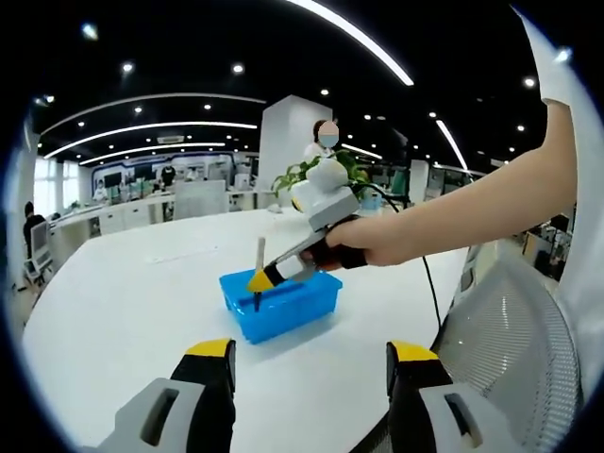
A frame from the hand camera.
Query: How much farther from the camera is the surface at x=221, y=199 than the surface at x=345, y=201 (inches)? Number only.
Result: 51.2
Query: Is the surface at x=301, y=104 farther from the camera than the container seen at x=280, y=304?
Result: Yes.
Query: how far is it the surface at x=259, y=353 to the surface at x=301, y=293
Report lengths in inches. Number only.
Result: 6.3
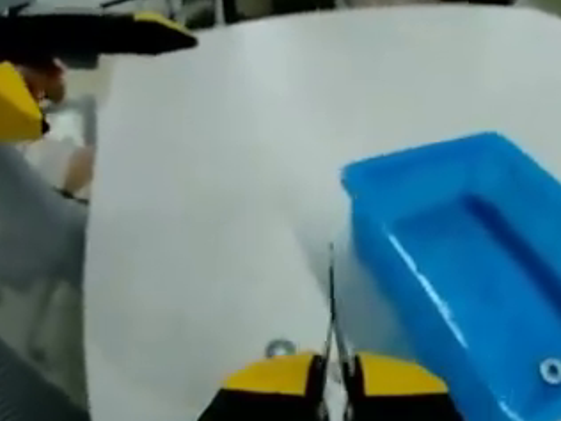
Query: How much farther from the camera is the surface at x=187, y=116 than the surface at x=11, y=180 (inches)? Number only.
Result: 6.6
Query: Is the surface at x=320, y=244 farther from the camera than the surface at x=490, y=100?
Result: No.
Query: how far is it the surface at x=187, y=116 to the surface at x=11, y=180
Report lengths in inches. Number only.
Result: 8.3
